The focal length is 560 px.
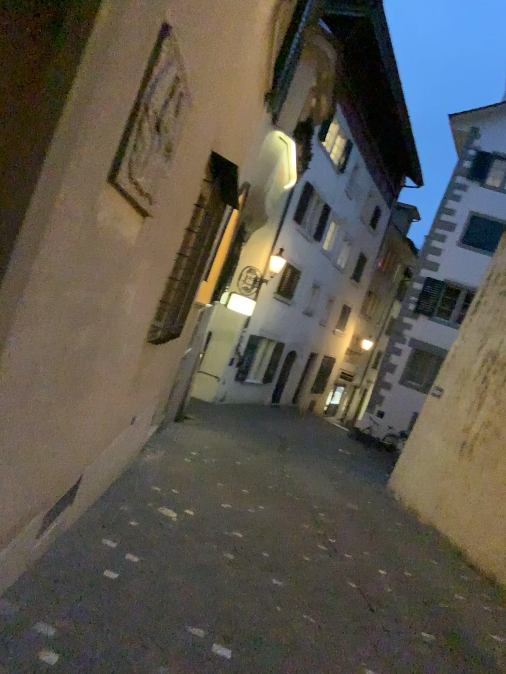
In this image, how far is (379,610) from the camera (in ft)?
15.0

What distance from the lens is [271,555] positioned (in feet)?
16.2

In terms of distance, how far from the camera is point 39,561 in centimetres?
306

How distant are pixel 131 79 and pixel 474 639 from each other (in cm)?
481

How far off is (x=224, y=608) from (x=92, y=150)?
2884mm

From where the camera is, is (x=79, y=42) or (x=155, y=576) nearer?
(x=79, y=42)

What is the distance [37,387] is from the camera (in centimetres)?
209

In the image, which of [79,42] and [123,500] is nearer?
[79,42]

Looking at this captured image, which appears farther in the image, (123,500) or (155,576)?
(123,500)

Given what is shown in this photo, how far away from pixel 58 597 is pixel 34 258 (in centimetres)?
198

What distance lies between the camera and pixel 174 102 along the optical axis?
2.46 meters

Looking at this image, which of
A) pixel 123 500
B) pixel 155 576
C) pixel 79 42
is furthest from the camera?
pixel 123 500

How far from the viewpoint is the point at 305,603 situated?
4.14 metres

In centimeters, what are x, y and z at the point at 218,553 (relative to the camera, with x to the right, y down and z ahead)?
(-27, 177, 446)

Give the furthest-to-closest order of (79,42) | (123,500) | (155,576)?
(123,500) → (155,576) → (79,42)

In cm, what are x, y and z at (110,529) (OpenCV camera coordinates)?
(-101, 142, 401)

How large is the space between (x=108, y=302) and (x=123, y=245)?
0.99 ft

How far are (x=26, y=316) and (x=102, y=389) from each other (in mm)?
1748

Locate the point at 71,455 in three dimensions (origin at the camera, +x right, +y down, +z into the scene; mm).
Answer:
(-1036, 720, 3217)

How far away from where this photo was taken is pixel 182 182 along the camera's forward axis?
11.6 feet

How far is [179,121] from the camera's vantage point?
2.79m

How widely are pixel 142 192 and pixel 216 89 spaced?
1428 millimetres

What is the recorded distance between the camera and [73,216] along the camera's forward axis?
1816mm
